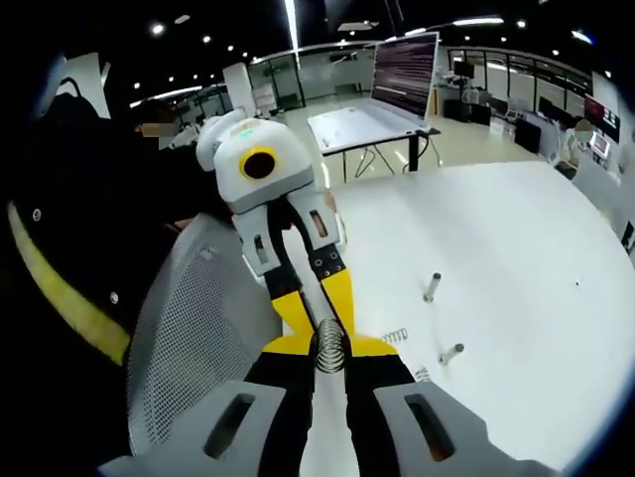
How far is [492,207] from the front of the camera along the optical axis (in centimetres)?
38.5

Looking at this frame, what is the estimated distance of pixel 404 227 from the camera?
394 millimetres

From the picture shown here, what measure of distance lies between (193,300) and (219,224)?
123mm

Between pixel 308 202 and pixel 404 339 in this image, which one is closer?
pixel 308 202

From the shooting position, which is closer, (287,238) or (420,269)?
(420,269)

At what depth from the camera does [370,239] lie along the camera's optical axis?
0.39 m

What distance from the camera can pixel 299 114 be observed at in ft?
15.11

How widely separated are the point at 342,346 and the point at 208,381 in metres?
0.19

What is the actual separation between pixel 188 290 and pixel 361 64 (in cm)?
620.3

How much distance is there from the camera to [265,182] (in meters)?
0.15

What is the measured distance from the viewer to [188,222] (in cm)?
25.3

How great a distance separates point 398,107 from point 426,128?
0.14m

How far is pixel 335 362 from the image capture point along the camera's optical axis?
0.332 ft

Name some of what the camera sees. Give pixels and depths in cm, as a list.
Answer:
- loose spring (395, 336): 25.3 cm

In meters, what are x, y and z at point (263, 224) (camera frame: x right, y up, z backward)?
(-0.051, 0.015, -0.168)

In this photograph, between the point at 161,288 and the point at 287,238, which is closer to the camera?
the point at 161,288

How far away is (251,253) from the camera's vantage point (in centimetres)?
15.9

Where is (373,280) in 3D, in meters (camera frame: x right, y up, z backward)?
(0.076, -0.061, -0.323)
